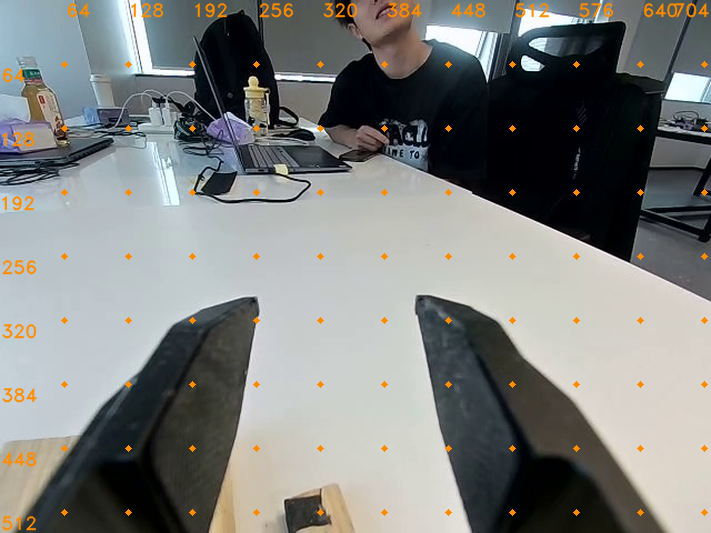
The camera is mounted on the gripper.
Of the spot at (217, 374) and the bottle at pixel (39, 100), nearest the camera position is the spot at (217, 374).
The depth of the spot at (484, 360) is 6.2cm.
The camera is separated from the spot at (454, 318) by 7.6cm.
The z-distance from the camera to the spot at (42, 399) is 17.8cm.
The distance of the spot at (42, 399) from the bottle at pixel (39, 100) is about 86.9cm.
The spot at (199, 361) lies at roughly 6.5cm from the camera.
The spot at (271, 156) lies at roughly 78.7cm from the camera.
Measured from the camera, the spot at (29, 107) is 71.1cm away.
